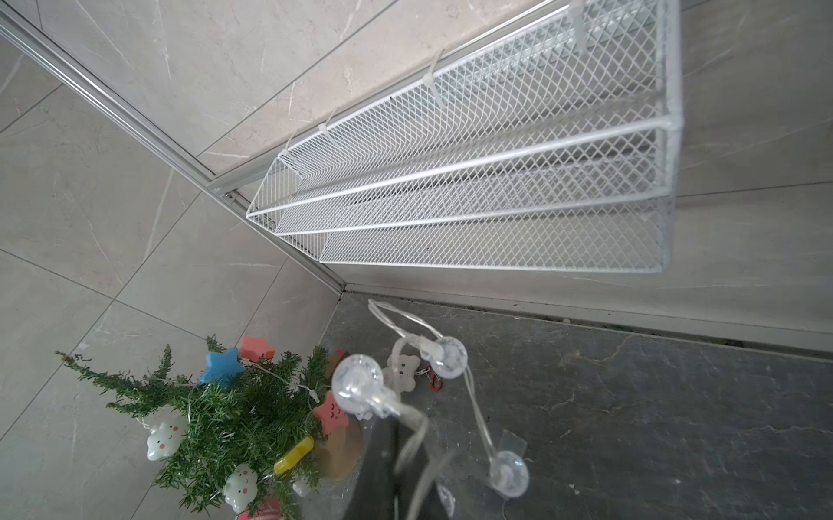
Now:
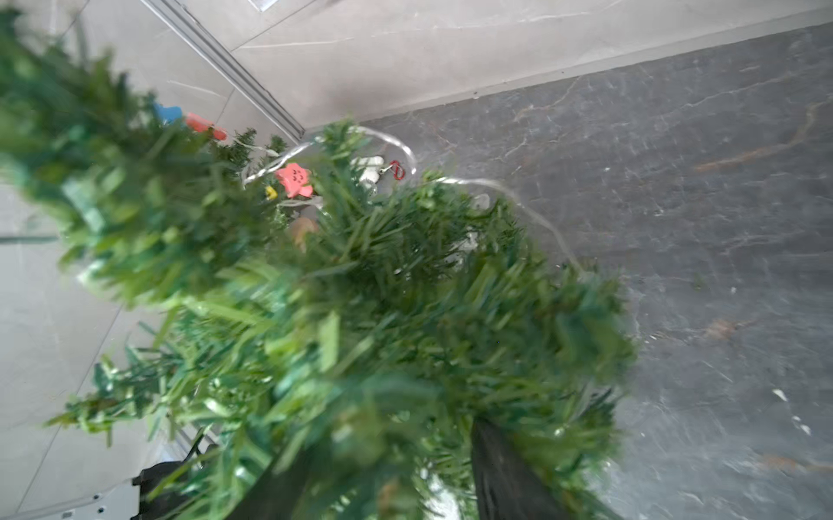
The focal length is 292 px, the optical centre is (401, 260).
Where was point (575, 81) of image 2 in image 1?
[625, 339]
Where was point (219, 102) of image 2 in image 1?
[273, 271]
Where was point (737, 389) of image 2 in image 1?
out of view
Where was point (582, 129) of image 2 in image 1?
[639, 408]
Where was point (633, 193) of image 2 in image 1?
out of view
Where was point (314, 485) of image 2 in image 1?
moved
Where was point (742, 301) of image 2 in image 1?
out of view
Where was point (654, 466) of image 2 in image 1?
out of view
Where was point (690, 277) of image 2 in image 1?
out of view
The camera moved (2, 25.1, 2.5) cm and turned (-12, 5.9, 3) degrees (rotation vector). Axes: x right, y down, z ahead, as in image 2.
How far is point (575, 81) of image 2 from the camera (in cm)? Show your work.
Same point in image 1: (625, 339)
Lens distortion: small, but non-square pixels can throw off triangulation
Depth by eye ≈ 44.1 cm
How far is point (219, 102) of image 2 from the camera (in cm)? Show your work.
Same point in image 1: (273, 271)
Lens distortion: small, but non-square pixels can throw off triangulation
Depth by eye ≈ 71.4 cm
